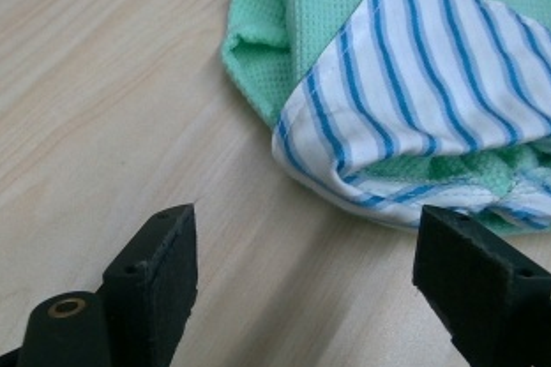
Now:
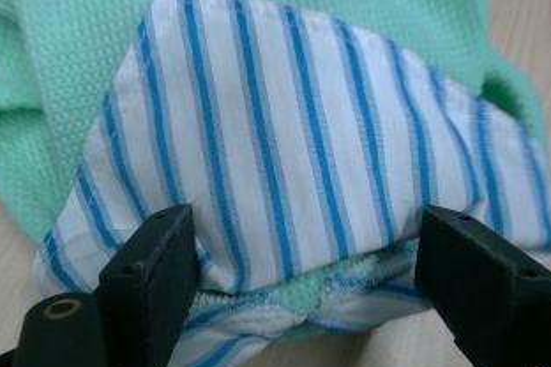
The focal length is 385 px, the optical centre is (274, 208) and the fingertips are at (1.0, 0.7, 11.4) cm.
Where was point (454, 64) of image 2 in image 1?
out of view
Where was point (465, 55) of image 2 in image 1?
out of view
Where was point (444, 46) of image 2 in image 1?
out of view
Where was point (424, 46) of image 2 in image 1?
out of view
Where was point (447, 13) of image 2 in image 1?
out of view
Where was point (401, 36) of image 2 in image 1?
out of view
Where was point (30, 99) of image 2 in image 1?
[268, 36]
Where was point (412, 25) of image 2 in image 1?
out of view
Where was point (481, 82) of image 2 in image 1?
out of view
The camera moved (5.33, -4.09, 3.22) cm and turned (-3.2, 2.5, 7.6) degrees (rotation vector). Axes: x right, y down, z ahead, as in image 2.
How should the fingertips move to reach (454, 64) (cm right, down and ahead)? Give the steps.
Same point in image 1: out of view, so can't triangulate
Estimated depth ≈ 13.1 cm
Right of the camera = (x − centre x) × depth ÷ focal length = (454 − 274) × 13.1 ÷ 385 = 6.1 cm
Down from the camera = (y − centre y) × depth ÷ focal length = (64 − 208) × 13.1 ÷ 385 = -4.9 cm
Offset = (right, down, depth) − fingertips = (6.1, -4.9, 13.1) − (1.0, 0.7, 11.4) = (5.1, -5.6, 1.7) cm
Between the fingers? no
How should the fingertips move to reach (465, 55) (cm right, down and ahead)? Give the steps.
Same point in image 1: out of view, so can't triangulate
Estimated depth ≈ 13.5 cm
Right of the camera = (x − centre x) × depth ÷ focal length = (465 − 274) × 13.5 ÷ 385 = 6.7 cm
Down from the camera = (y − centre y) × depth ÷ focal length = (55 − 208) × 13.5 ÷ 385 = -5.4 cm
Offset = (right, down, depth) − fingertips = (6.7, -5.4, 13.5) − (1.0, 0.7, 11.4) = (5.7, -6.1, 2.1) cm
Between the fingers? no
